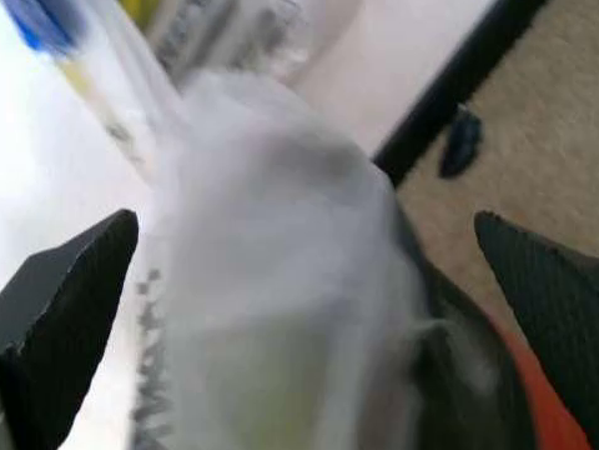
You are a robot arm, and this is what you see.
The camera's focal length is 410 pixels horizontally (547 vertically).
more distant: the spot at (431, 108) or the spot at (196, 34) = spot at (431, 108)
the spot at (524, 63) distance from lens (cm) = 44
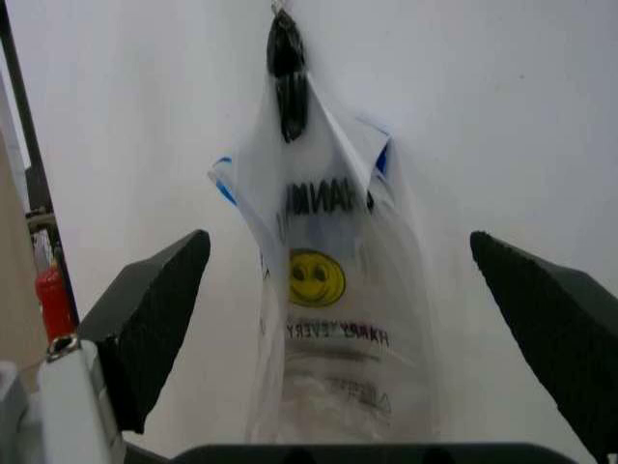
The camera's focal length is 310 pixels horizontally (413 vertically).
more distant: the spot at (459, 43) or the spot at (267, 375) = spot at (267, 375)
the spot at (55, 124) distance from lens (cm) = 75
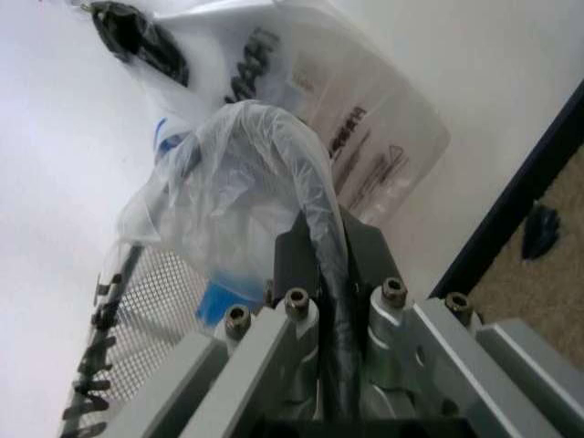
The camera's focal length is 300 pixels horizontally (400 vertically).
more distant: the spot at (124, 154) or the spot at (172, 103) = spot at (124, 154)
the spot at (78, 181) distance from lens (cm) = 43
